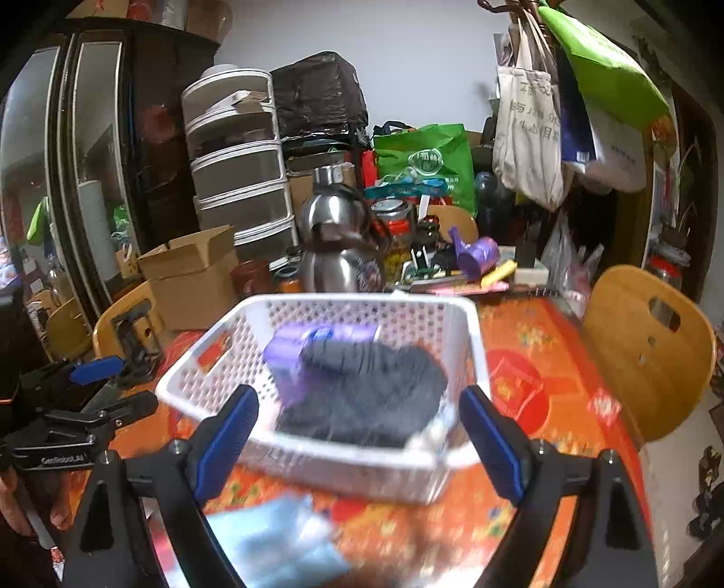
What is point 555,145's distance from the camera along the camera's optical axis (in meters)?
0.474

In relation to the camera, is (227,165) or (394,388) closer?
(394,388)

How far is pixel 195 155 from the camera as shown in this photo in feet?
1.763

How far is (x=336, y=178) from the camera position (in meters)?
0.427

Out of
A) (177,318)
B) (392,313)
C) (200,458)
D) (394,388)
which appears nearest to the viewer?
(200,458)

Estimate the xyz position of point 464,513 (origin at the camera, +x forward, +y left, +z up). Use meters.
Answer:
(0.200, -0.102, -0.196)

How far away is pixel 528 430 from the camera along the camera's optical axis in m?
0.265

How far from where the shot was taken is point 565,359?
35.0 centimetres

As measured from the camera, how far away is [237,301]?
58.3 cm

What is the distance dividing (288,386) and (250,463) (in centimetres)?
9.8

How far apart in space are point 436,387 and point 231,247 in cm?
51.1

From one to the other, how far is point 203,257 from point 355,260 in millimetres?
293

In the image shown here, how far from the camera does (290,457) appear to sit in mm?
185

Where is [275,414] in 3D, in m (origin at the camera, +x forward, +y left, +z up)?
(0.328, 0.107, -0.135)

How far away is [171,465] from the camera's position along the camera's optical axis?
0.060m

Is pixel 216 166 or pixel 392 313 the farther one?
pixel 216 166

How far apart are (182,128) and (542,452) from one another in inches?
58.36

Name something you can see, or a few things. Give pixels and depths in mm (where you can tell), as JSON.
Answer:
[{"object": "purple packet", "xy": [294, 358], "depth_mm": 280}, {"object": "cardboard box", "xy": [195, 276], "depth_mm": 488}, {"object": "dark grey cloth", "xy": [371, 394], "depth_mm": 238}, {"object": "white perforated basket", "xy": [344, 471], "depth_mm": 179}, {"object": "light blue soft packet", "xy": [272, 543]}]
